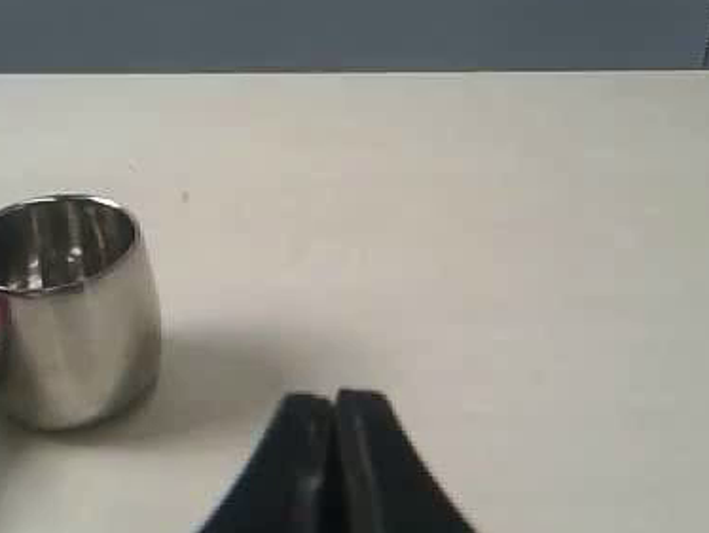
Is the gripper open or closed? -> It appears closed.
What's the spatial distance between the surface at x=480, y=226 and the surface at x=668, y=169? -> Around 13.9 cm.
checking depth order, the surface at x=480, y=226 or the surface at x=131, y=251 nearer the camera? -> The surface at x=131, y=251.
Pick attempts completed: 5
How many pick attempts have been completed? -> Five pick attempts have been completed.
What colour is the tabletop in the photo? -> The tabletop is a pale cream colour.
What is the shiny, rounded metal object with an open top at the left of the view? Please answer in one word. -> Cup
